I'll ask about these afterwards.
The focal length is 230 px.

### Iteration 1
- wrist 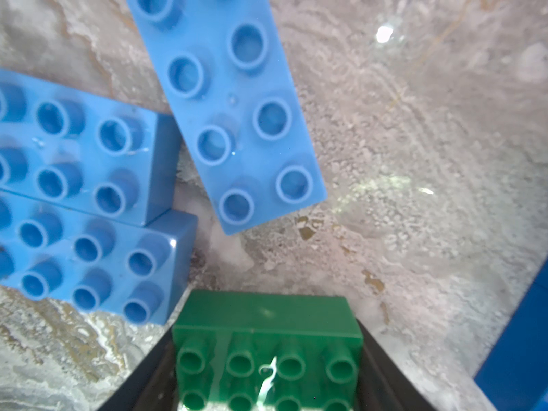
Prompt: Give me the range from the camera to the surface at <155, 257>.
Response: 6.5 centimetres

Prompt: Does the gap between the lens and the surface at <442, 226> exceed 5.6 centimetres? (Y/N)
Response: Y


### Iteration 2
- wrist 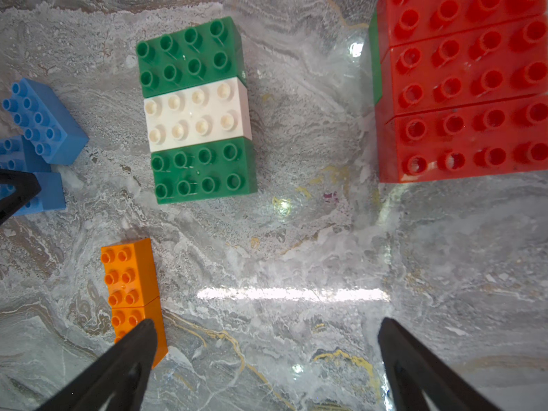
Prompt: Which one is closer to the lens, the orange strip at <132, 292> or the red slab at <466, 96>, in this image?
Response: the red slab

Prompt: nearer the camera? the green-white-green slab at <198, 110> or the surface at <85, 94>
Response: the green-white-green slab at <198, 110>


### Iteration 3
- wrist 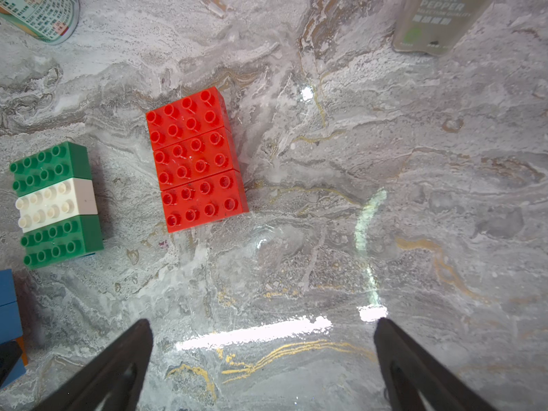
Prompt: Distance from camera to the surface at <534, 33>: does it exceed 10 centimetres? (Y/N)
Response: Y

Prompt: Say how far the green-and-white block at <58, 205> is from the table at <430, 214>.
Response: 31.5 centimetres

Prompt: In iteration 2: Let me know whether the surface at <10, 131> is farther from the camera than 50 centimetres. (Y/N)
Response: N

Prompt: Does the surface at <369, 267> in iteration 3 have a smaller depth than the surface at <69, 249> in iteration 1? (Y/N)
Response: N

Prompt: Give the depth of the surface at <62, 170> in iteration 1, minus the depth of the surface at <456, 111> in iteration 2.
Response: -5.5 centimetres

